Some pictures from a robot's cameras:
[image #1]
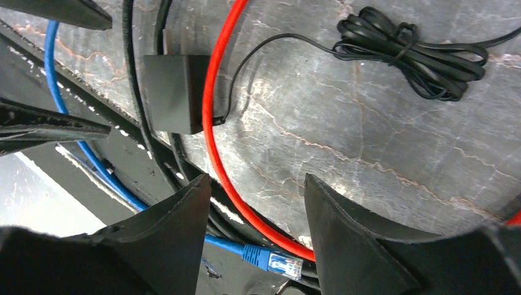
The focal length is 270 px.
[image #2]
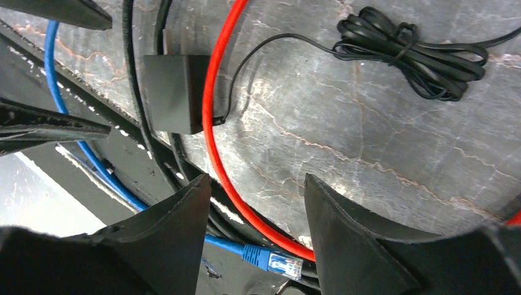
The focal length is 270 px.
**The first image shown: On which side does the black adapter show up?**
left

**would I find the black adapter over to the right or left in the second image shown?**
left

